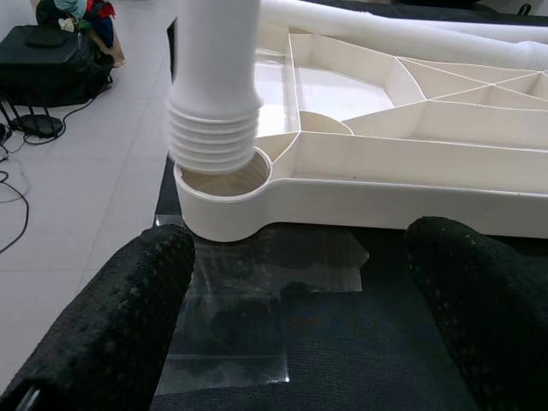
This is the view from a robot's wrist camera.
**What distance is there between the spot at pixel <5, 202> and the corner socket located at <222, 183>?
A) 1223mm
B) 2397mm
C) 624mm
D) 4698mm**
A

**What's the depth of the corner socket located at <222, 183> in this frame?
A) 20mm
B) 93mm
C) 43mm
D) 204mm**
D

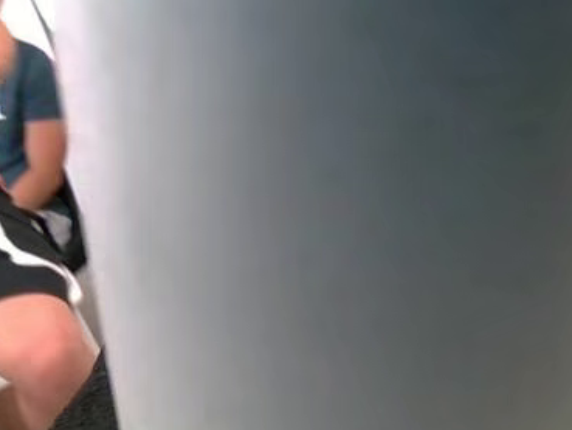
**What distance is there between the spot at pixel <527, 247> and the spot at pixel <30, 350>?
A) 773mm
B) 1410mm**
A

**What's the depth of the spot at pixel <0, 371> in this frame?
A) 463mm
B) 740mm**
B

